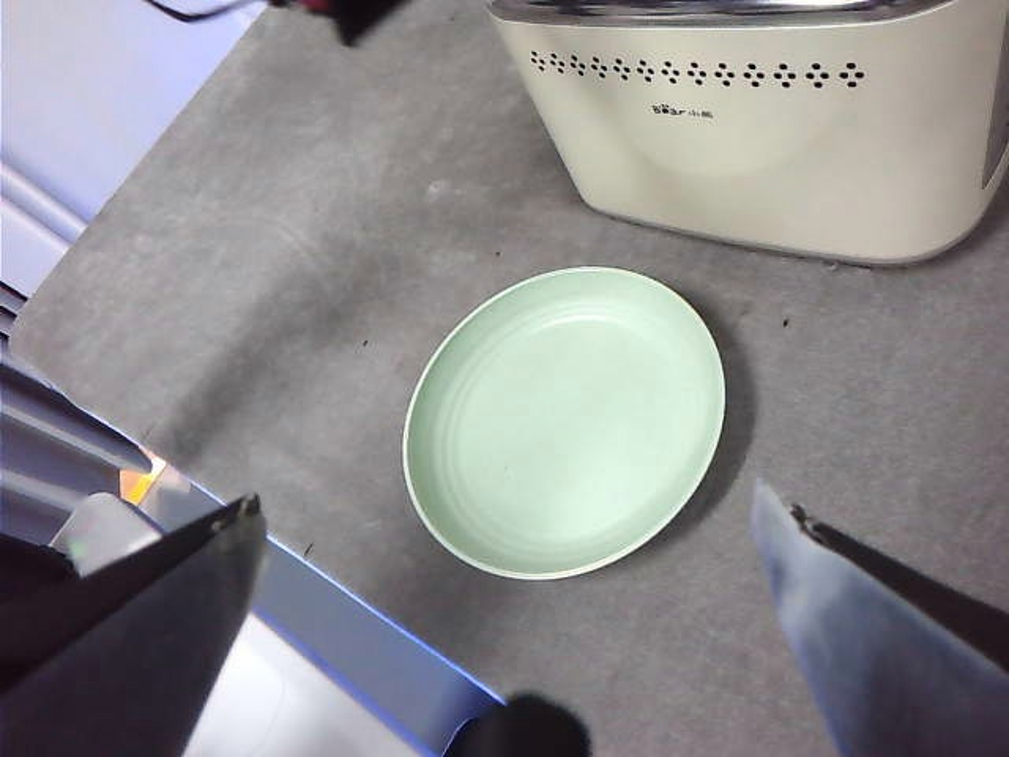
Prompt: Pick the nearer of the toaster and the mint-green plate.
Response: The toaster.

Prompt: how wide is the mint-green plate, more than 30cm? Answer yes or no.
Response: No.

